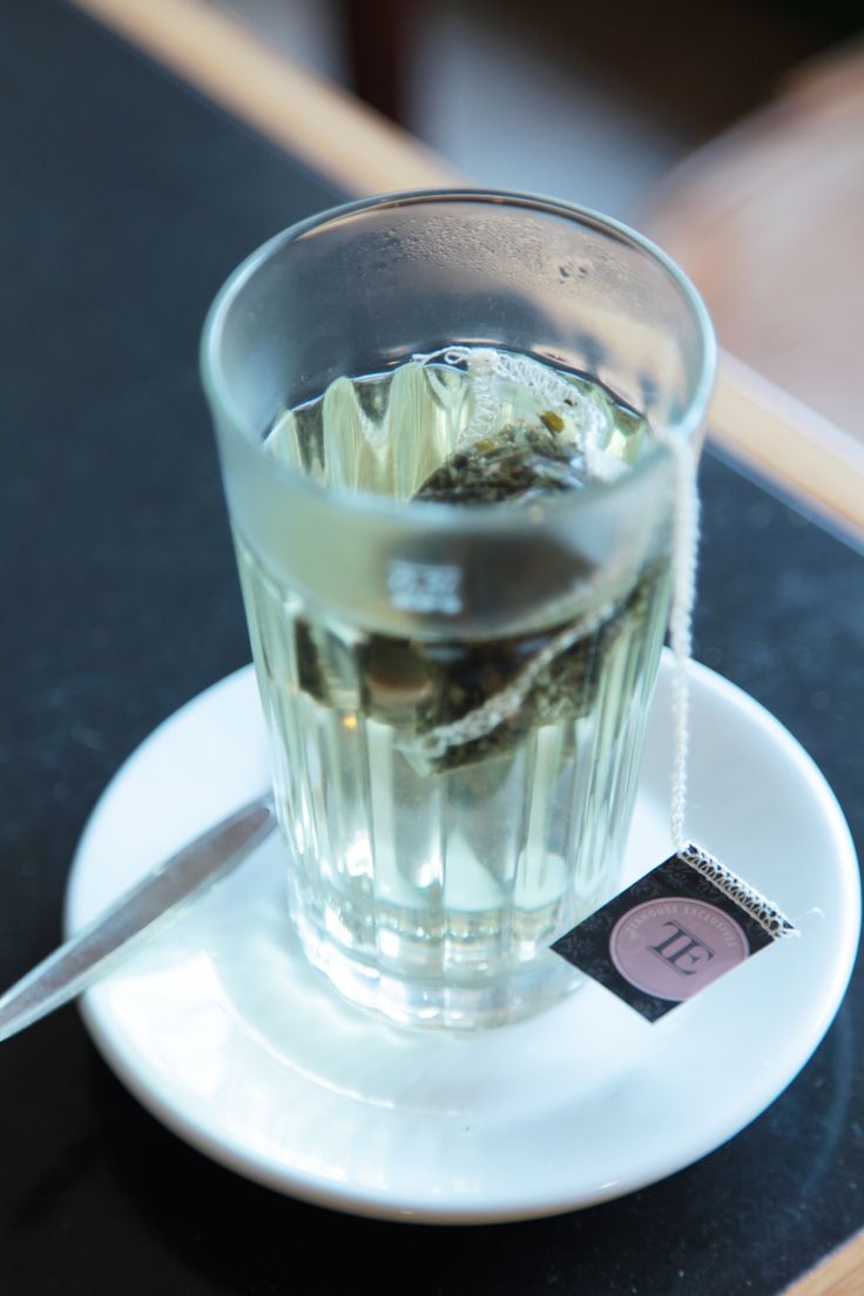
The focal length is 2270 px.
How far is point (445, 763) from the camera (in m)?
0.35
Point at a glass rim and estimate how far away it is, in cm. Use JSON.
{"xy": [429, 506], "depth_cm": 35.4}
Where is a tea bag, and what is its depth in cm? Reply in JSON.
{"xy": [498, 662], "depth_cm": 33.3}
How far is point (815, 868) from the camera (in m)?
0.40
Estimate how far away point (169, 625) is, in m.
0.48
